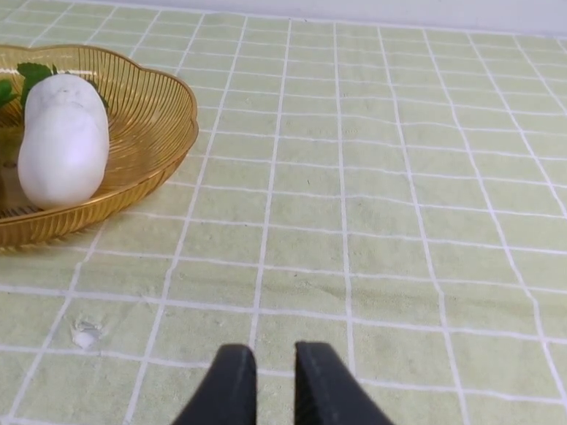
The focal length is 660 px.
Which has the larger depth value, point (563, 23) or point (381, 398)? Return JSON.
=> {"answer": "point (563, 23)"}
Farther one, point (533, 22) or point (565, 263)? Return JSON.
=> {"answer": "point (533, 22)"}
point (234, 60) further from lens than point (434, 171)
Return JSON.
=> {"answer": true}
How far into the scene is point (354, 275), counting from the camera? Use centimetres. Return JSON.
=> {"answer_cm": 36.5}
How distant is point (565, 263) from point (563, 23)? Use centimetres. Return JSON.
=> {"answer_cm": 45.7}
